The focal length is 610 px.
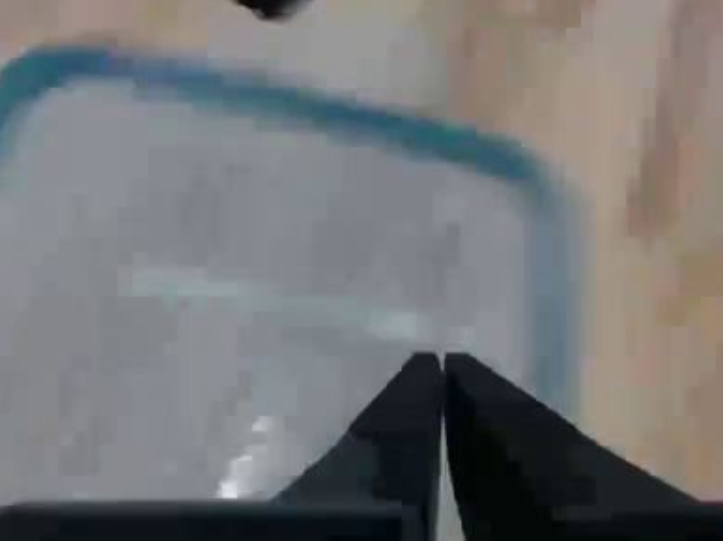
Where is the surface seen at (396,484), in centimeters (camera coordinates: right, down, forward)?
(0.4, 2.1, 6.0)

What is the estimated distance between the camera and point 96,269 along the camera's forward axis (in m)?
0.279

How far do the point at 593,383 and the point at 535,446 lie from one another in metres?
0.244

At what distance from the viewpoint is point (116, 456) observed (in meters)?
0.240

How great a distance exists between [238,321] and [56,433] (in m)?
0.085

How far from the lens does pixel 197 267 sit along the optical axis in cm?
29.0

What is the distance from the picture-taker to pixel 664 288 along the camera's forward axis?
319 millimetres

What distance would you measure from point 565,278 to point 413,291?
83mm

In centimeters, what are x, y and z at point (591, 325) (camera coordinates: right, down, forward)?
(11.9, 2.8, 30.6)

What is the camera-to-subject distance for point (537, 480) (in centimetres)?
6.1

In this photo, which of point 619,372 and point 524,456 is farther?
point 619,372

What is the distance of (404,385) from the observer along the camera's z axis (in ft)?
0.293

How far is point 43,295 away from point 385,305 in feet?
0.500

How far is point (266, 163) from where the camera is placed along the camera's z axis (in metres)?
0.322

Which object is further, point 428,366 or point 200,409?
point 200,409

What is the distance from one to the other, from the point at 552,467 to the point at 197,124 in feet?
0.979

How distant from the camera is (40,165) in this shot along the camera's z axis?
0.968 feet

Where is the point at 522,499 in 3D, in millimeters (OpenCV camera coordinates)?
(17, 25, 63)

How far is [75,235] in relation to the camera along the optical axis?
0.284 metres

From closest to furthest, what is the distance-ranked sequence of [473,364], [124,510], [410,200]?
[124,510]
[473,364]
[410,200]

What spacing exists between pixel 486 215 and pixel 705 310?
0.128 metres

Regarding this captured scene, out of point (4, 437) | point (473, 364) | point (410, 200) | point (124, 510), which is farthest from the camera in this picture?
point (410, 200)

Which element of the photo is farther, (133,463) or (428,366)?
(133,463)
